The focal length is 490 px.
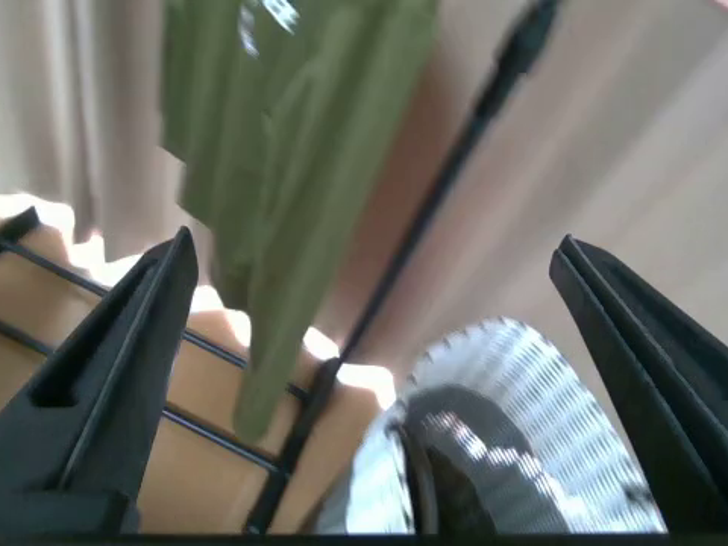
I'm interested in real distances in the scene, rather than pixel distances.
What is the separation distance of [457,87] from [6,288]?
97.8 cm

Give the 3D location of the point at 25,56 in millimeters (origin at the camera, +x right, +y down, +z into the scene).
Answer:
(-578, -369, 801)

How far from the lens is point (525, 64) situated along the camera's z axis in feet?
1.318

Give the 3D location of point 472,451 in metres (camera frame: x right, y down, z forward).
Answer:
(0.188, 0.312, 0.862)

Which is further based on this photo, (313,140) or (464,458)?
(464,458)

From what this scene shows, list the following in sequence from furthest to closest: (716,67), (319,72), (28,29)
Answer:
(28,29) → (716,67) → (319,72)

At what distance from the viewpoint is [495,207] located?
70.1 cm

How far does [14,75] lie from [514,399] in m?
1.026

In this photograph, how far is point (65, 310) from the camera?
1.007 meters

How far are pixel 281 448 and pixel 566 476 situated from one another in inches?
20.40

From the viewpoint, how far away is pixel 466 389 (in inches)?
31.83

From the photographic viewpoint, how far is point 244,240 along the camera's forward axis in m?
0.554

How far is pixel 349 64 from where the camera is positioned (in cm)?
29.9

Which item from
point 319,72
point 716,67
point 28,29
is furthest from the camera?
point 28,29

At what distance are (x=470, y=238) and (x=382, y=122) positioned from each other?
0.471m

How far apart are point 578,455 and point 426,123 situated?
20.22 inches

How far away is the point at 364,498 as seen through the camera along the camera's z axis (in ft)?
1.823

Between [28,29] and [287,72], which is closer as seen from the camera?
[287,72]

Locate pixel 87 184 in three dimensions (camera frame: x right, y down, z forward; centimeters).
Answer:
(-55.6, -17.8, 95.6)

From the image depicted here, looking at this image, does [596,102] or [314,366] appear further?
[314,366]

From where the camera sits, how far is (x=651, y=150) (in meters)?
0.582

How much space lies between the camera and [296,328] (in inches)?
18.01

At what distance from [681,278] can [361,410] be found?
0.661 meters
